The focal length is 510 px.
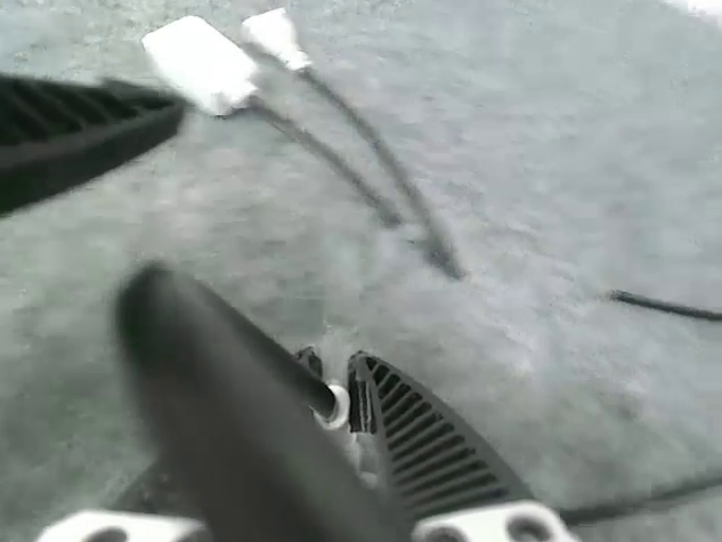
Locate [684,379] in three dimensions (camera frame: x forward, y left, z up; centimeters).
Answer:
(21.4, -13.6, -4.5)

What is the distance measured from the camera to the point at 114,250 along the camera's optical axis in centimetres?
21.2

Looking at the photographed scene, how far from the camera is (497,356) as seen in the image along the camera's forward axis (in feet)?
0.685

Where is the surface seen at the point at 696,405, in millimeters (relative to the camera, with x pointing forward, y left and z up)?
(209, -138, -55)

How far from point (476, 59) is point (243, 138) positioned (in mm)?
139

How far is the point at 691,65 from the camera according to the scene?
30.7cm

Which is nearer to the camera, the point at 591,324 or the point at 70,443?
the point at 70,443

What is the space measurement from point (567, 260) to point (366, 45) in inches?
6.24

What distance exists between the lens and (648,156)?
269mm

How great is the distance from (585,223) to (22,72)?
278 millimetres

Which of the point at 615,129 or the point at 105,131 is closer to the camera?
the point at 105,131

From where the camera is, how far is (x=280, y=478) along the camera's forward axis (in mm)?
77

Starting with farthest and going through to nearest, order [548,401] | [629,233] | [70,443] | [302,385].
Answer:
[629,233] → [548,401] → [70,443] → [302,385]

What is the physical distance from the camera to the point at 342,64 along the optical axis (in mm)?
275

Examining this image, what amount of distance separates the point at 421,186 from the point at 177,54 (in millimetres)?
128

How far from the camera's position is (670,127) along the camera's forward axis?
0.921 ft

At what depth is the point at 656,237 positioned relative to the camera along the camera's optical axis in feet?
0.805
